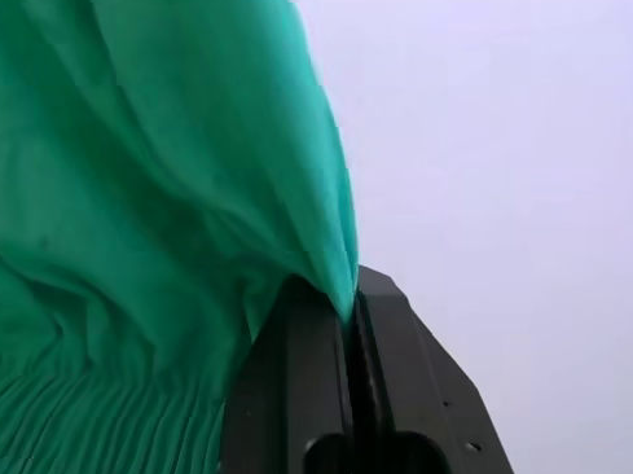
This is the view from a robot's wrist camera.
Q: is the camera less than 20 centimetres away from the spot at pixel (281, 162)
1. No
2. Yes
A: 2
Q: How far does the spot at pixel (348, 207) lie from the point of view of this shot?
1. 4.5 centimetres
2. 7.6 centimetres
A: 2
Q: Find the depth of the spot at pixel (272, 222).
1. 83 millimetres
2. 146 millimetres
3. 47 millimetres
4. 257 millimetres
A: 1
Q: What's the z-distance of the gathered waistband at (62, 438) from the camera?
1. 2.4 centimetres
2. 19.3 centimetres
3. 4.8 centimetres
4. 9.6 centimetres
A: 4
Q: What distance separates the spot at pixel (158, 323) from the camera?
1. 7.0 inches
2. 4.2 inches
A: 2
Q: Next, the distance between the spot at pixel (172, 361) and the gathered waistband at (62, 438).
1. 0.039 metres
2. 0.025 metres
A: 2
